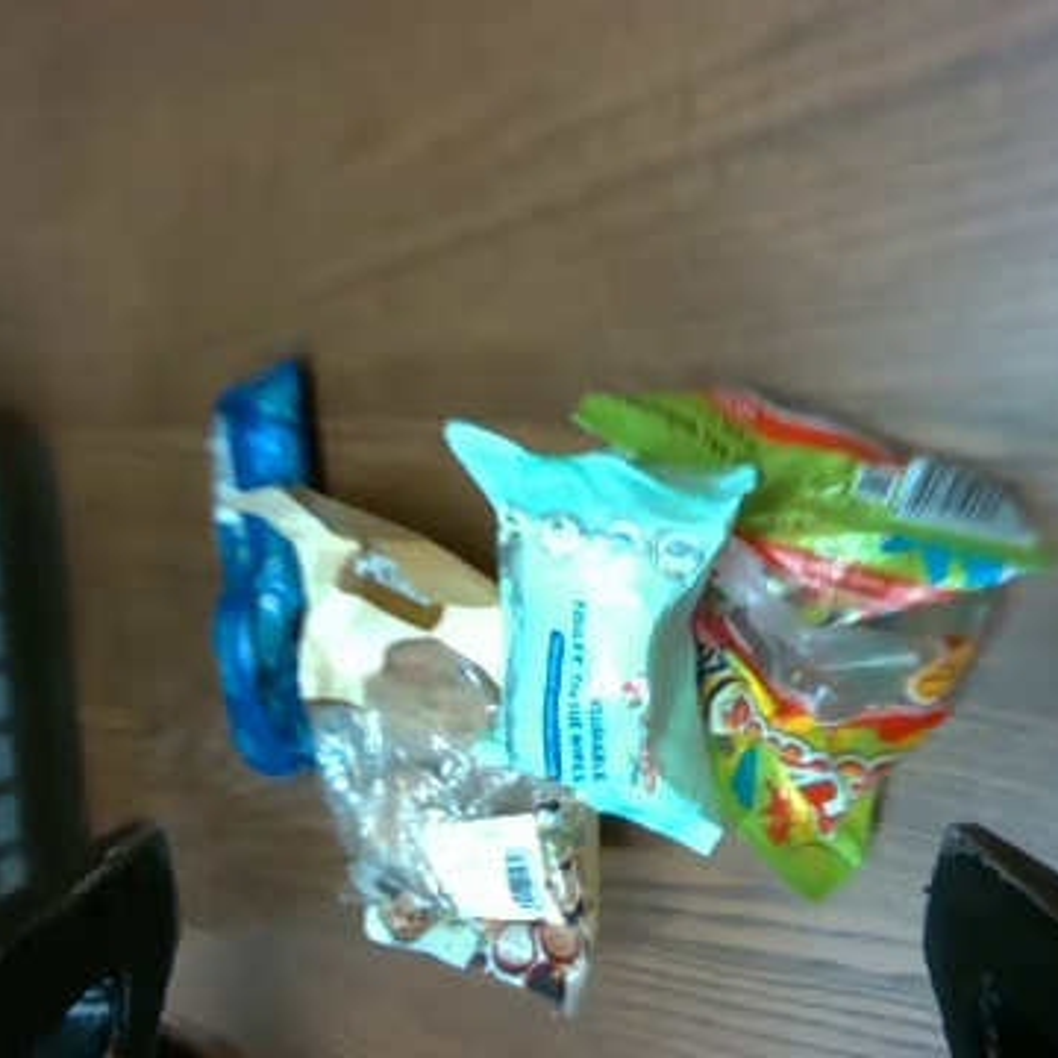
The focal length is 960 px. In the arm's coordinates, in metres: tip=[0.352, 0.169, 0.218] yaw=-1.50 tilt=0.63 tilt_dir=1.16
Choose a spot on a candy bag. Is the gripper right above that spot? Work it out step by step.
Candy bag: pixel (880, 524)
Where the gripper would land: (936, 567)
Gap right in the picture ≈ -0.015 m
Gap up in the picture ≈ 0.010 m
Picture right, in the arm's axes = (cos(yaw), sin(yaw)) = (cos(-1.50), sin(-1.50)) = (0.071, -0.997)
Picture up, in the arm's axes = (-sin(yaw), cos(yaw)) = (0.997, 0.071)
Move = gap right · picture right + gap up · picture up = -0.015 · (0.071, -0.997) + 0.010 · (0.997, 0.071) = (0.009, 0.016) m
New position = tip + move = (0.352, 0.169) + (0.009, 0.016) = (0.361, 0.185) m
Distance to move = √(0.009² + 0.016²) = 0.018 m
Lined up (within 0.02 m)? 0.018 < 0.02, so yes
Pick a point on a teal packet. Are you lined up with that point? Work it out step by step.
Teal packet: pixel (609, 530)
Where the gripper would land: (936, 567)
Gap right in the picture ≈ -0.071 m
Gap up in the picture ≈ 0.010 m
Picture right, in the arm's axes = (cos(yaw), sin(yaw)) = (cos(-1.50), sin(-1.50)) = (0.071, -0.997)
Picture up, in the arm's axes = (-sin(yaw), cos(yaw)) = (0.997, 0.071)
Move = gap right · picture right + gap up · picture up = -0.071 · (0.071, -0.997) + 0.010 · (0.997, 0.071) = (0.005, 0.071) m
New position = tip + move = (0.352, 0.169) + (0.005, 0.071) = (0.357, 0.240) m
Distance to move = √(0.005² + 0.071²) = 0.071 m
Lined up (within 0.02 m)? 0.071 ≥ 0.02, so no
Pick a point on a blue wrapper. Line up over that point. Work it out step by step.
Blue wrapper: pixel (257, 424)
Where the gripper would land: (936, 567)
Gap right in the picture ≈ -0.287 m
Gap up in the picture ≈ 0.027 m
Picture right, in the arm's axes = (cos(yaw), sin(yaw)) = (cos(-1.50), sin(-1.50)) = (0.071, -0.997)
Picture up, in the arm's axes = (-sin(yaw), cos(yaw)) = (0.997, 0.071)
Move = gap right · picture right + gap up · picture up = -0.287 · (0.071, -0.997) + 0.027 · (0.997, 0.071) = (0.007, 0.288) m
New position = tip + move = (0.352, 0.169) + (0.007, 0.288) = (0.359, 0.457) m
Distance to move = √(0.007² + 0.288²) = 0.288 m
Lined up before moving (within 0.02 m)? 0.288 ≥ 0.02, so no
